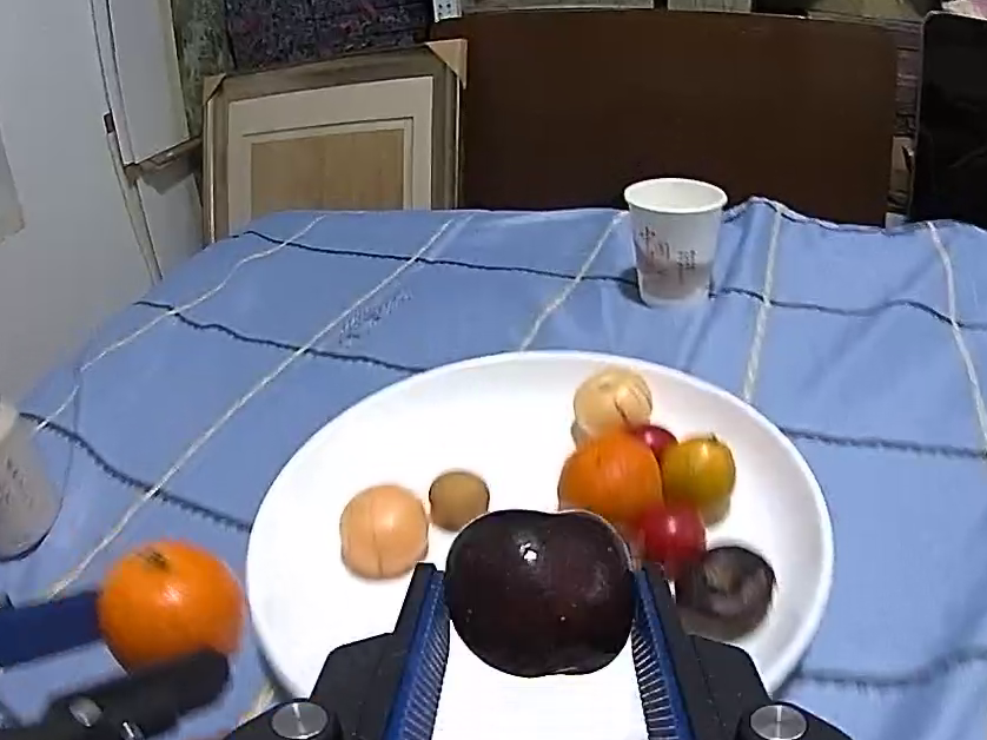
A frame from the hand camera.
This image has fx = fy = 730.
[request] Which one is farther, camera-wise: the paper cup or the white plate?
1) the paper cup 2) the white plate
[reply] 1
[request] Does the paper cup measure less than 83mm from side to side?
1) No 2) Yes
[reply] 2
[request] The white plate @ (494, 415) and the paper cup @ (670, 213): distance?
1) 378mm 2) 193mm
[reply] 2
